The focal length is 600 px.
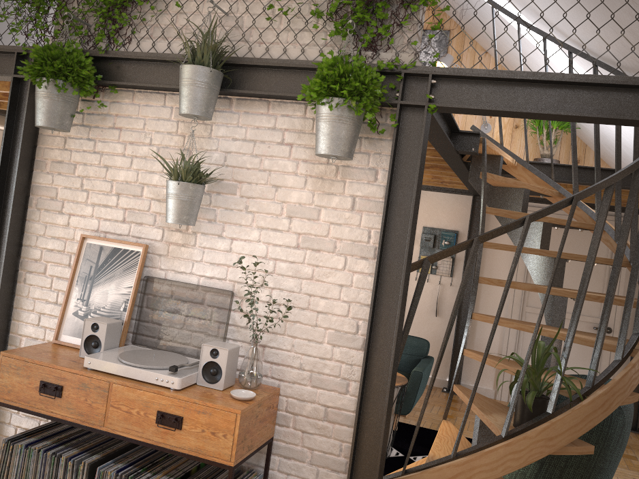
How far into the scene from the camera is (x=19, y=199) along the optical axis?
341cm

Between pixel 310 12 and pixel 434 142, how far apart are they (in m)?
1.23

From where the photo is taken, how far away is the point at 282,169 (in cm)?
297

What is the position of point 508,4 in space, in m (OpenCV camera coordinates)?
(1.76, -2.19, 5.50)

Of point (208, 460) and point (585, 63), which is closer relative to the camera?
point (208, 460)

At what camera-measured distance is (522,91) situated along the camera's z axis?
2579 millimetres

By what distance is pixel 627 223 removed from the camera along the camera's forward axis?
3.01 metres

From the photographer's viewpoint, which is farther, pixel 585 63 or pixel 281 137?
pixel 585 63

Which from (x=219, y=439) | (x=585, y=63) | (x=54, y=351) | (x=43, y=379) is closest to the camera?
(x=219, y=439)

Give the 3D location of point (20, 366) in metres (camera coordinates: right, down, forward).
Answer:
(-1.39, 0.59, 2.87)

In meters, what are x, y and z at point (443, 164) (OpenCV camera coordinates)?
(1.01, -0.61, 4.87)

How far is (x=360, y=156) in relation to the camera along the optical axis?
112 inches

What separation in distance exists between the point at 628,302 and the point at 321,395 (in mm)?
1648

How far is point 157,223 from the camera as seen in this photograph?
3.18m

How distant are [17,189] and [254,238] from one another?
1433 millimetres

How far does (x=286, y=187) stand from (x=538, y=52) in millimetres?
3674

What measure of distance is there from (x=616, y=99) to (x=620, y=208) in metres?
1.80

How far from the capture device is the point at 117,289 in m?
3.16

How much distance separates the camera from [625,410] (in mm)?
3843

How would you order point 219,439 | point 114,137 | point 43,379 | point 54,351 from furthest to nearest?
point 114,137 → point 54,351 → point 43,379 → point 219,439

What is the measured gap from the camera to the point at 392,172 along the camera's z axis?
2.72m

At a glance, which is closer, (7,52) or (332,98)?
(332,98)

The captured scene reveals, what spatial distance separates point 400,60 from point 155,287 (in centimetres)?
168
